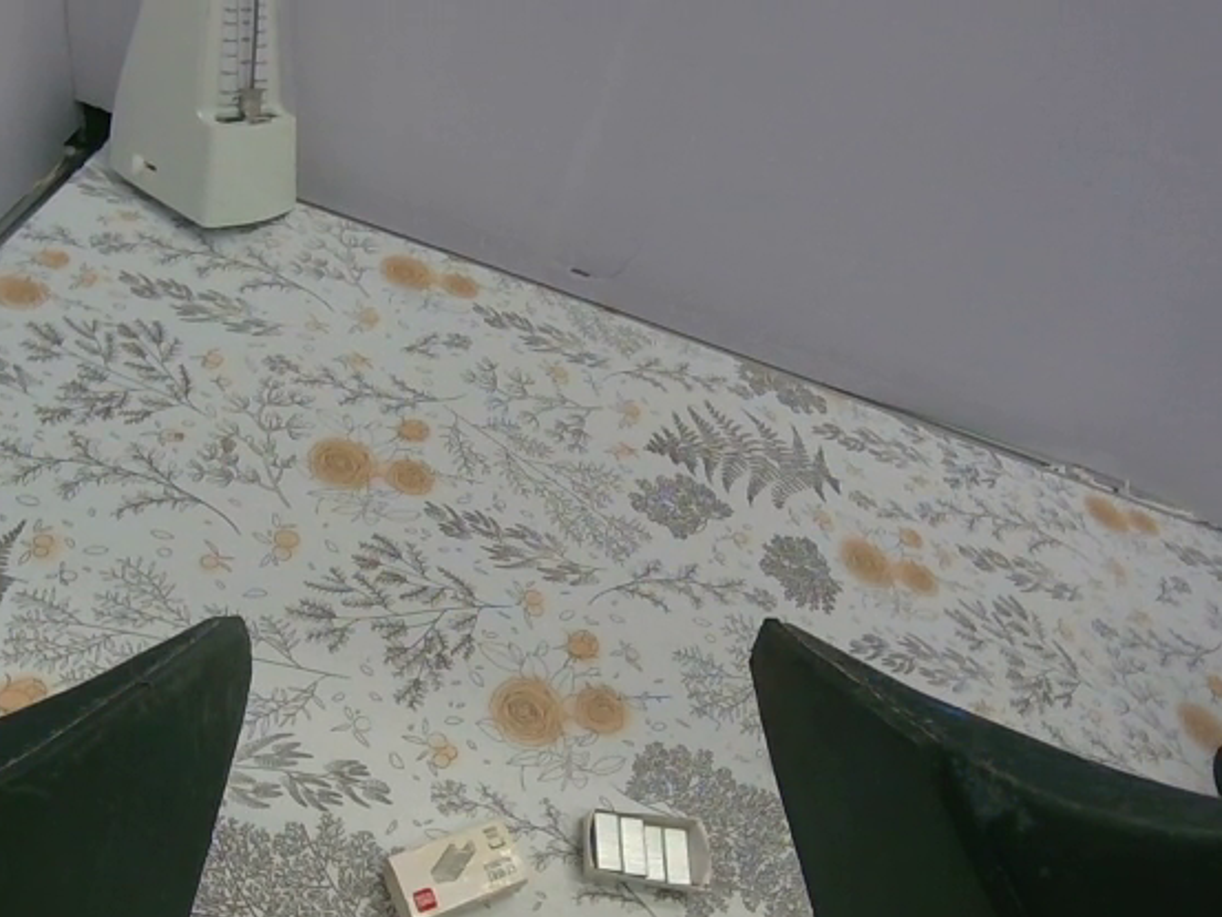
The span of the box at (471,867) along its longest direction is 0.057 metres.
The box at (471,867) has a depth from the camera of 0.368 metres.
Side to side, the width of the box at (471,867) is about 0.030 metres.
